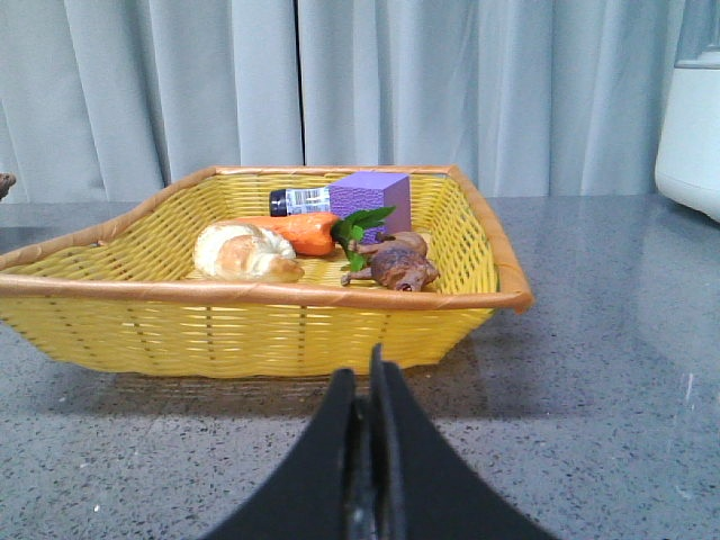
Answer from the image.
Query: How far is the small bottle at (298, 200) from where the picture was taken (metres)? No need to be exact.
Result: 0.57 m
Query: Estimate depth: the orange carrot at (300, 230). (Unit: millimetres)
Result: 502 mm
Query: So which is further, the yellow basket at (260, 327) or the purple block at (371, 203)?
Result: the purple block
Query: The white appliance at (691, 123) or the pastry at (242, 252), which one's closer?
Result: the pastry
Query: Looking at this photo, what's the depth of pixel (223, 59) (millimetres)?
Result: 736 mm
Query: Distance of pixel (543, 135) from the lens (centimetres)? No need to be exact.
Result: 73 cm
